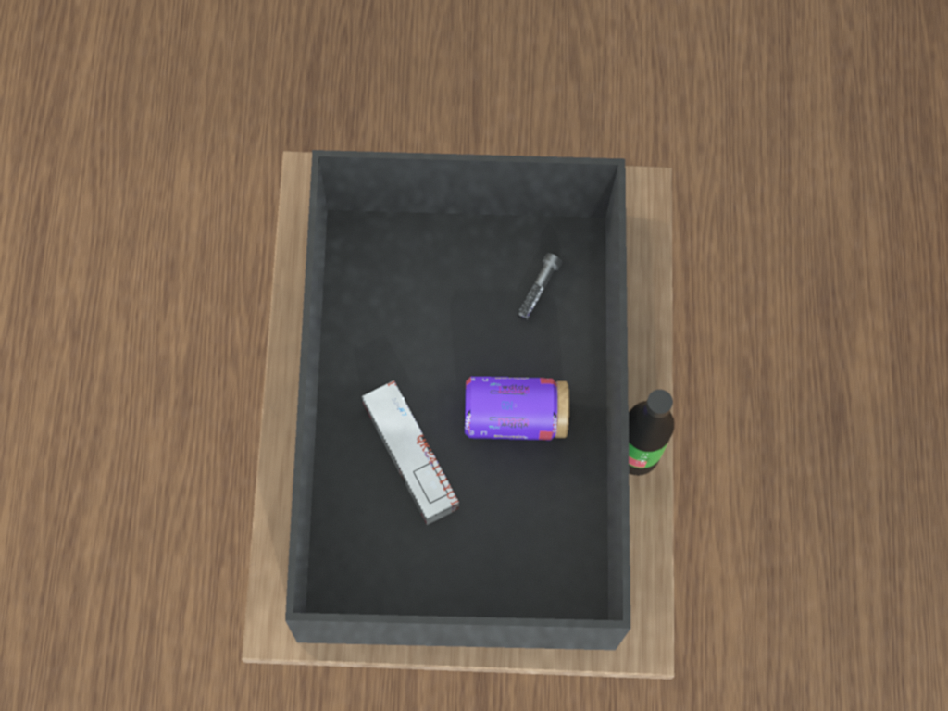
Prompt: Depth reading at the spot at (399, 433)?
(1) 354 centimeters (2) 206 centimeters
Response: 2

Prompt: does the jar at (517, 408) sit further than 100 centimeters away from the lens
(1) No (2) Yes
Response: 2

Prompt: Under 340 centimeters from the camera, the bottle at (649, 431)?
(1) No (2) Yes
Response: 2

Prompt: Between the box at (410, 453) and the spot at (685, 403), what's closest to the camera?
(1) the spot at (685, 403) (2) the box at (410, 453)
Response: 2

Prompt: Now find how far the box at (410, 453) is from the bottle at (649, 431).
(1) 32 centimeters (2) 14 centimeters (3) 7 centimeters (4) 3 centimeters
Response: 1

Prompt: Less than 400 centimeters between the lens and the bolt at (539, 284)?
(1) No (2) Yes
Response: 2

